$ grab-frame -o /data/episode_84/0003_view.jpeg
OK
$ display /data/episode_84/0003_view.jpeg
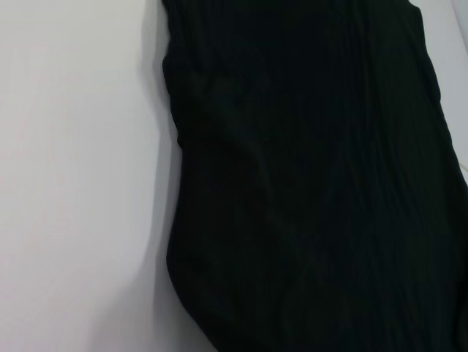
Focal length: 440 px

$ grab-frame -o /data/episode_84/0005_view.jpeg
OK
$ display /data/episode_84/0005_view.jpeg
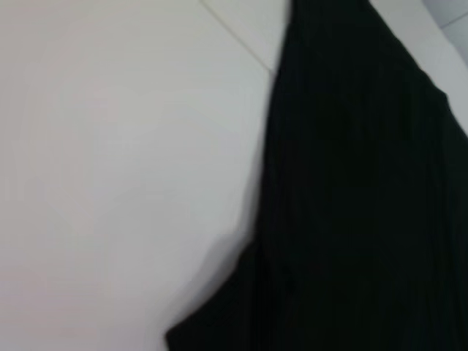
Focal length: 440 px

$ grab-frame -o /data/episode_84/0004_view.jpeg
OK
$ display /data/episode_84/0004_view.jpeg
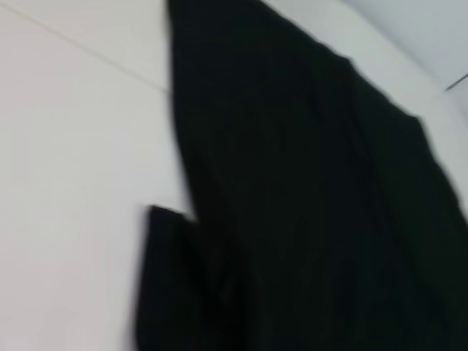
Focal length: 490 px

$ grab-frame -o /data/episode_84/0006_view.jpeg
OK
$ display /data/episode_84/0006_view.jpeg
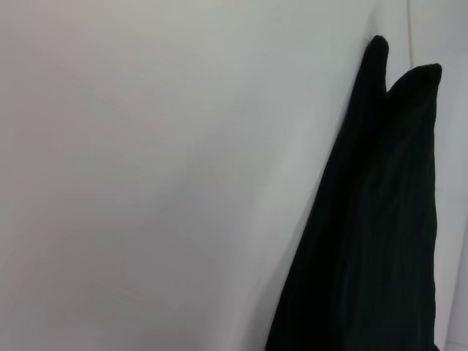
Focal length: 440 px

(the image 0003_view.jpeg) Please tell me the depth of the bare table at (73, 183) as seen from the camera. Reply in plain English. About 18.7 cm.
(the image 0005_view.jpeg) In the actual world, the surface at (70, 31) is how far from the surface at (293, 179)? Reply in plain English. Close to 16.7 cm.
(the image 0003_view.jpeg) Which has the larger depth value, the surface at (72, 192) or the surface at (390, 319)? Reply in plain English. That's the surface at (390, 319).
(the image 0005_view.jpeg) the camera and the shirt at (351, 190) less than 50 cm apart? yes
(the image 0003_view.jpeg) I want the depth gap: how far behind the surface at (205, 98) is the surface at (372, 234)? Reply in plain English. 11.1 cm.
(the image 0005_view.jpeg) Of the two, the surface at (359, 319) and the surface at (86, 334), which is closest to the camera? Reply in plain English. The nearer one is the surface at (86, 334).
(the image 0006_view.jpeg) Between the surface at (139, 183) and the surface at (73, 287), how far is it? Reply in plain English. Just about 2.7 cm.
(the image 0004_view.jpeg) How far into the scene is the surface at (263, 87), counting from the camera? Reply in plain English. It's roughly 50.2 cm from the lens.
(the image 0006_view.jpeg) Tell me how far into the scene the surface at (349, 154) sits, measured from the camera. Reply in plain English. Roughly 22.4 cm.
